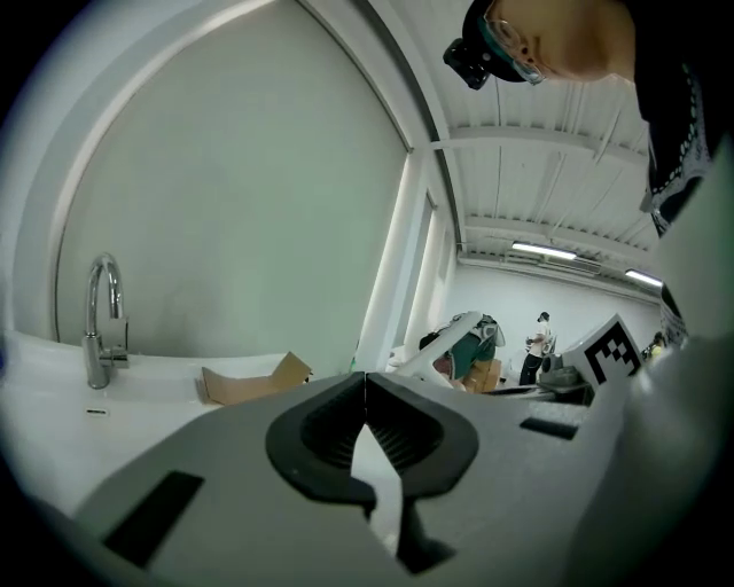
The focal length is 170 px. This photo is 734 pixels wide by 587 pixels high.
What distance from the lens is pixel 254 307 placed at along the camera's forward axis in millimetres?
620

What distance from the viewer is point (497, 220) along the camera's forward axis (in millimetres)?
2282

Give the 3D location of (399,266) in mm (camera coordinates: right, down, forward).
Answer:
(235, -184, 1242)

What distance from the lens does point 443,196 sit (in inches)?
73.84

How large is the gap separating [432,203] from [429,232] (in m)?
0.39

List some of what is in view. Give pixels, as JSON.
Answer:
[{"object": "squeegee blade", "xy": [442, 349]}]

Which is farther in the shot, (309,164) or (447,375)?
(447,375)

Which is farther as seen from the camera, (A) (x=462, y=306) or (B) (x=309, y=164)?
(A) (x=462, y=306)

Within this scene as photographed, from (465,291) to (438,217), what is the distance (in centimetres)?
201.4

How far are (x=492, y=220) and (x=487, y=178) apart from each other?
2.996 feet

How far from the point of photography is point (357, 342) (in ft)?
4.22

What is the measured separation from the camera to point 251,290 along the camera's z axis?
1.970 ft

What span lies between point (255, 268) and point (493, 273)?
407.3cm

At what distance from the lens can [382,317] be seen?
1251mm

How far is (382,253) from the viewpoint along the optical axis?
4.305ft

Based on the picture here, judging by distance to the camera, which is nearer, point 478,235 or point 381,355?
point 381,355

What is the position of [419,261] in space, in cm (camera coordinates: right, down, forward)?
(62.4, -36.0, 202.5)

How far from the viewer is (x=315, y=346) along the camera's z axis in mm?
949
